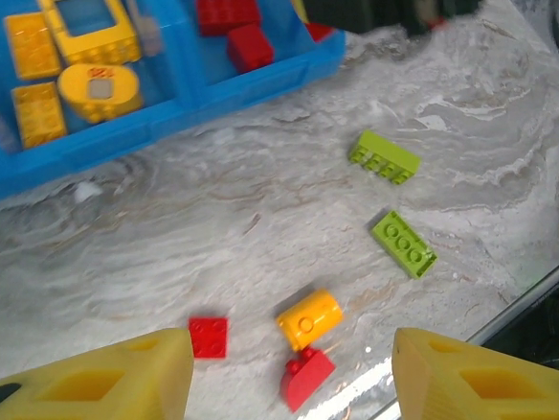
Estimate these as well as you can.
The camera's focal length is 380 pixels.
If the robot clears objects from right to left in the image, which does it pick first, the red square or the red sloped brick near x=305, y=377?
The red sloped brick.
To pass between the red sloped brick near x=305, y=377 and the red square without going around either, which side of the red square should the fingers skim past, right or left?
Right.
